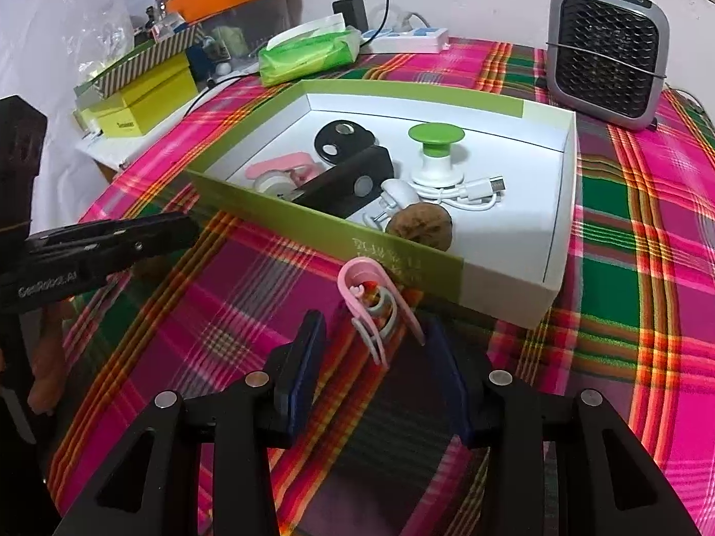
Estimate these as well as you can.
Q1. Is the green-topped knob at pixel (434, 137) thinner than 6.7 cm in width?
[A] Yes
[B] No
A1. A

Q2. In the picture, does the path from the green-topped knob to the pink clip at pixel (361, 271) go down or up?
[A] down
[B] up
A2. A

